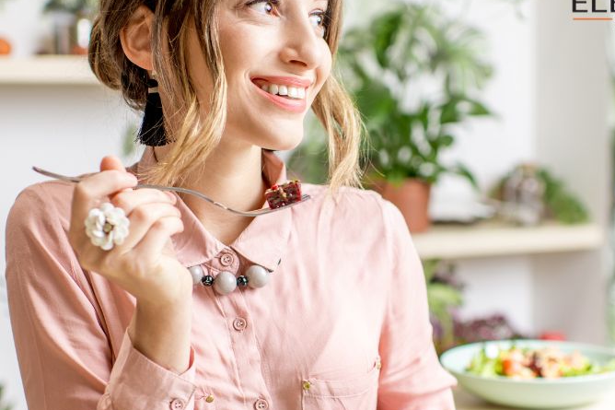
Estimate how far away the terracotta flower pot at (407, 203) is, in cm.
327.9
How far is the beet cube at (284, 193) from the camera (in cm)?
135.7
